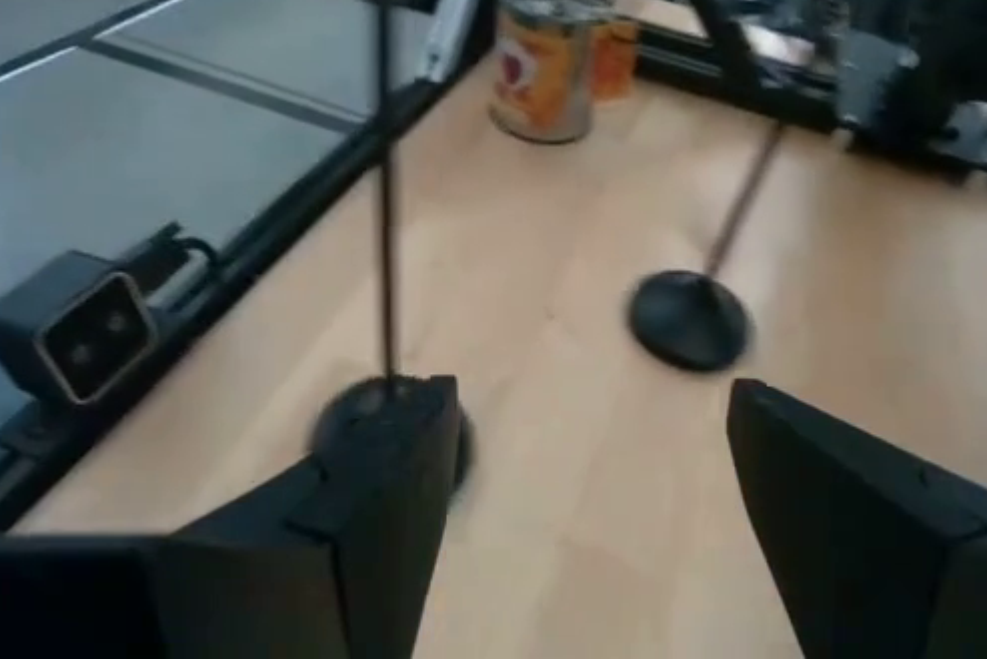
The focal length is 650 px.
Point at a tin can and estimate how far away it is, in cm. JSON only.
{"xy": [553, 9], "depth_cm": 40.7}
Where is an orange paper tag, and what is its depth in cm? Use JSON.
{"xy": [615, 37], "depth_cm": 41.3}
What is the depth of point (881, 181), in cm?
48.6
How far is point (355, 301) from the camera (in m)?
0.331
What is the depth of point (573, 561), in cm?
25.2
